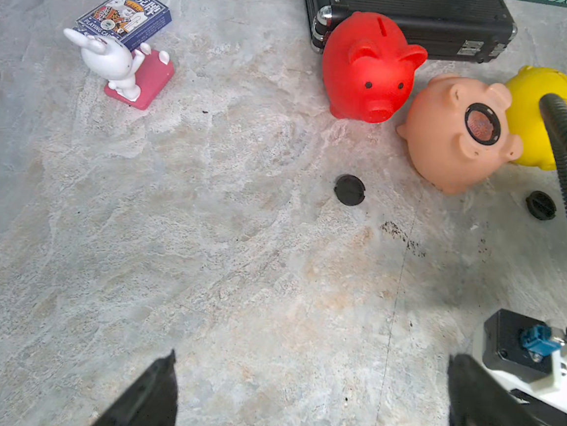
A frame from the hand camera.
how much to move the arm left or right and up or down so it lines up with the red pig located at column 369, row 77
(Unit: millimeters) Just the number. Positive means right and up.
[62, 19]
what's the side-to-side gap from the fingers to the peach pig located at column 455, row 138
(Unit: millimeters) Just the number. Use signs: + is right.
148
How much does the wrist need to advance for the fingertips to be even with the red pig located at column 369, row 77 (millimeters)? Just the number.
300
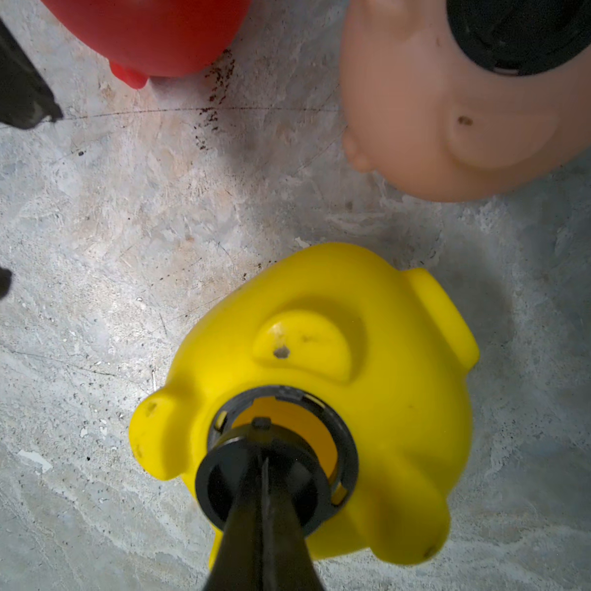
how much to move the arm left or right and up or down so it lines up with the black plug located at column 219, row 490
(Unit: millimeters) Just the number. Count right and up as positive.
[-11, -1]
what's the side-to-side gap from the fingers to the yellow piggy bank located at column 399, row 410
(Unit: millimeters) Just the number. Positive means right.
41
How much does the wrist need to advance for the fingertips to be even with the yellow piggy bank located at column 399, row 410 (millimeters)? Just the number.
10
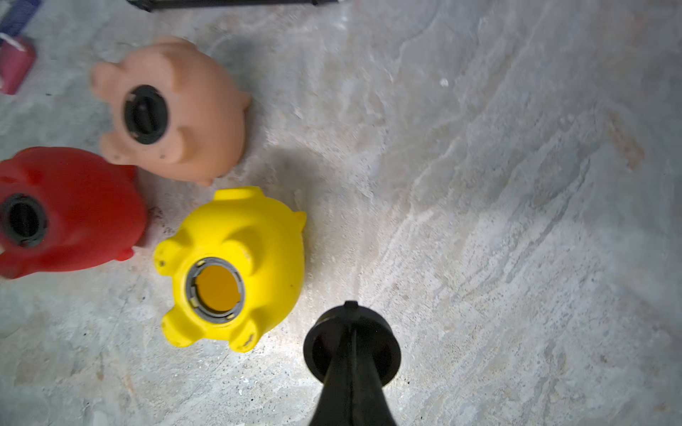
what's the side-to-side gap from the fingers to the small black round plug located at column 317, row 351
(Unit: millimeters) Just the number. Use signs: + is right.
-12
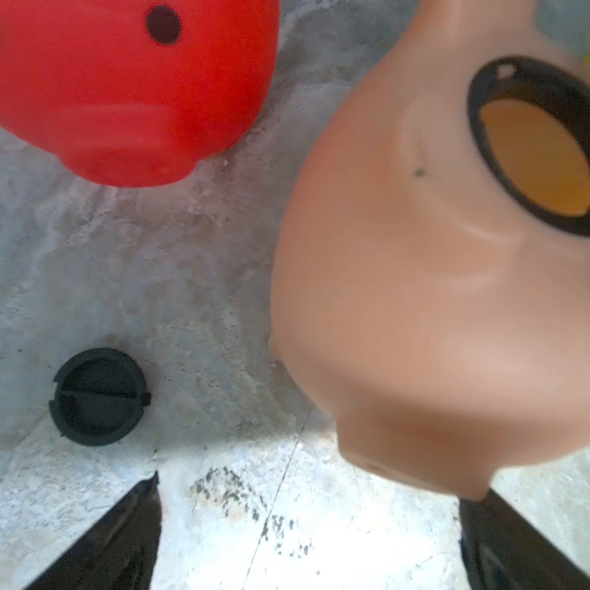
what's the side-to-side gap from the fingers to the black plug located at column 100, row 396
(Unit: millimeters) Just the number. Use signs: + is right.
-83
